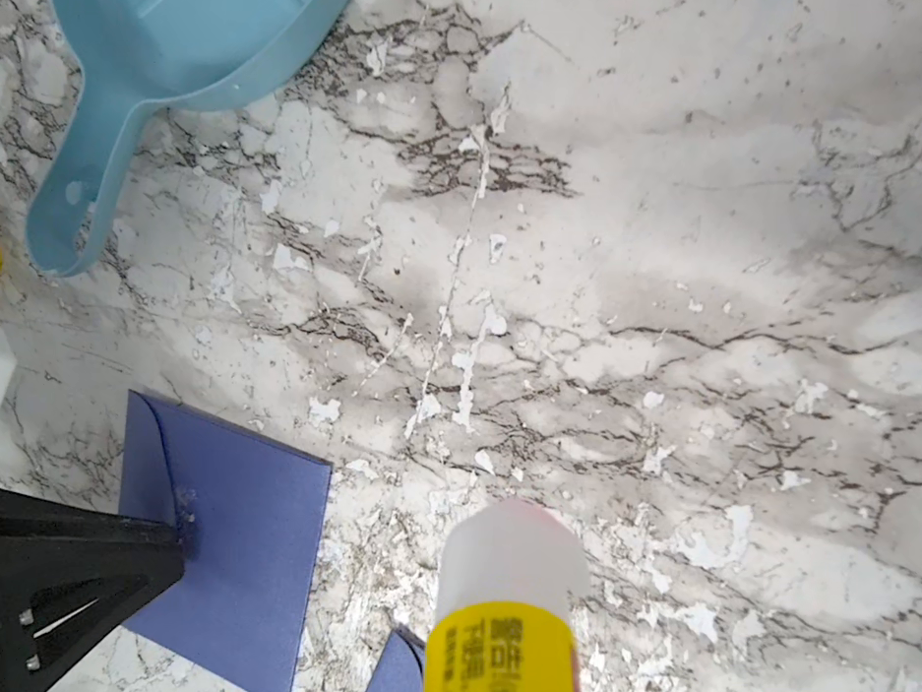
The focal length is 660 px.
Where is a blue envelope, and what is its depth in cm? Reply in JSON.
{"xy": [238, 490], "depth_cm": 29.3}
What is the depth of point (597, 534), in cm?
23.8
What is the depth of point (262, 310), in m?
0.28
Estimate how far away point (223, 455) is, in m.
0.29
